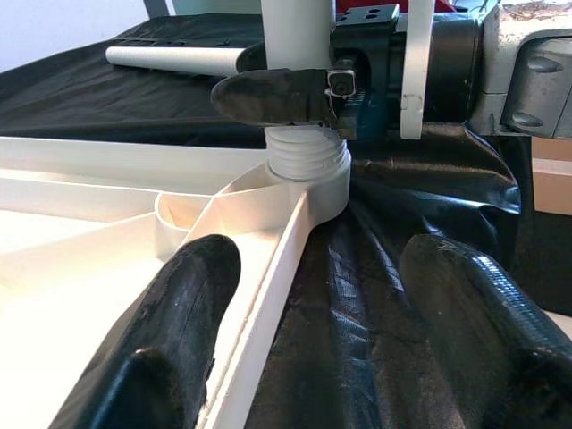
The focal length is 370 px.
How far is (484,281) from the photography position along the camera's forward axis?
0.227 feet

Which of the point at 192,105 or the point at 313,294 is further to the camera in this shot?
the point at 192,105

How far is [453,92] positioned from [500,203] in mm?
102

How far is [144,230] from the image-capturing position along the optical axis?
201 millimetres

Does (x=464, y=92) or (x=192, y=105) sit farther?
(x=192, y=105)

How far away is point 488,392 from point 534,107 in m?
0.123

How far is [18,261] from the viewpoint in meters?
0.193

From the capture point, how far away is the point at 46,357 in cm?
16.7

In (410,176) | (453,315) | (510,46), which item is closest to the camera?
(453,315)

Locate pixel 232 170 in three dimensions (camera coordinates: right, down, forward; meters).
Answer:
(-0.037, -0.029, 0.232)

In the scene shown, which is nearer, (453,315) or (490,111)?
(453,315)

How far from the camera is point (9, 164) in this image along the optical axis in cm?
28.2

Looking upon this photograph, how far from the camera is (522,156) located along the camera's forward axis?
26.1 centimetres

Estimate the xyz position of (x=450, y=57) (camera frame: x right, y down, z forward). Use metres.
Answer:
(0.063, -0.062, 0.141)

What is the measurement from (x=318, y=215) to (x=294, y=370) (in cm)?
8.7

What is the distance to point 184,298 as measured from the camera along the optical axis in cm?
7.0

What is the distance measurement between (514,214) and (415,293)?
0.156 metres

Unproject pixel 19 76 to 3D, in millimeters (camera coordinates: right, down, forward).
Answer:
(-401, -207, 527)

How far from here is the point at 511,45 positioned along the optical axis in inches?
5.17

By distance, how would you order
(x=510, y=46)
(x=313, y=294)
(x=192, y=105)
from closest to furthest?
(x=510, y=46) < (x=313, y=294) < (x=192, y=105)

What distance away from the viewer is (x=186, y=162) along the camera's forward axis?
0.779 ft

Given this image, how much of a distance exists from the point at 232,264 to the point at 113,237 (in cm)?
13.4

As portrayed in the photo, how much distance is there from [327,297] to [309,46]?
11.6 centimetres
